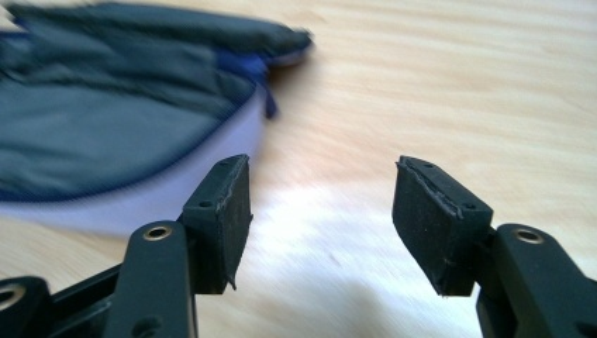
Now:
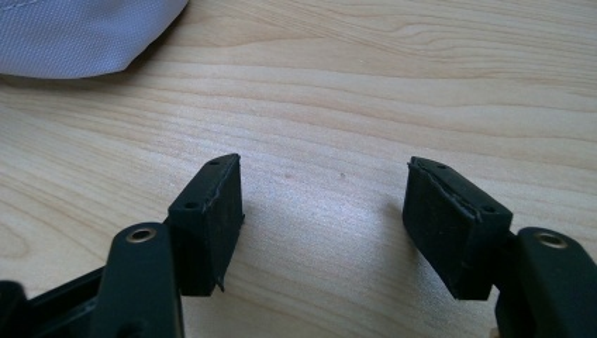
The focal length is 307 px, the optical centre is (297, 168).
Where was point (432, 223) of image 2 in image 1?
on the gripper
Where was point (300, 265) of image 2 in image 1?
out of view
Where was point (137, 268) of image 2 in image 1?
on the gripper
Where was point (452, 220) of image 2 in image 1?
on the gripper
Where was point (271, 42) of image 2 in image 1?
[342, 182]
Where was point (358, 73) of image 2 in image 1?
hidden
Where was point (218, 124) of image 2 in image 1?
[305, 277]
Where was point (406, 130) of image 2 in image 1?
hidden
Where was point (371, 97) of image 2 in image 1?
hidden
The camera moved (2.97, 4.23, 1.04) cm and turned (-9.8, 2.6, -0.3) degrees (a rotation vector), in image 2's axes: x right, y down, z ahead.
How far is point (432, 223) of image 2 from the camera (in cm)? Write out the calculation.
Same point in image 1: it moves with the camera, so can't triangulate
Depth: about 7.9 cm
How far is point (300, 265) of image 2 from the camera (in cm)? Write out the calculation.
Same point in image 1: out of view, so can't triangulate
Depth: about 9.9 cm
